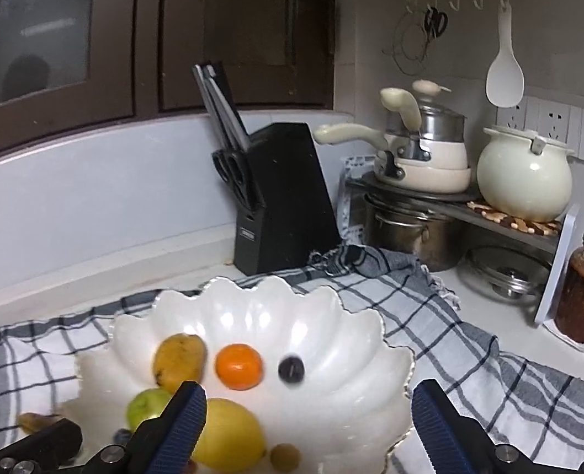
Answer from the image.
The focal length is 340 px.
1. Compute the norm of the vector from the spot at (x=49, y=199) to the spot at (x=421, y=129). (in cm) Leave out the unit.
57.1
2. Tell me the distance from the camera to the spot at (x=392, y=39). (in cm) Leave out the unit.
60.1
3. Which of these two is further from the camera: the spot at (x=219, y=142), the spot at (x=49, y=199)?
spot at (x=219, y=142)
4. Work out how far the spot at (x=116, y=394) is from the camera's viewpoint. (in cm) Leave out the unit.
25.5
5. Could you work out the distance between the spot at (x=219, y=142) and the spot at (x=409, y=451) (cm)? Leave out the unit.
49.6
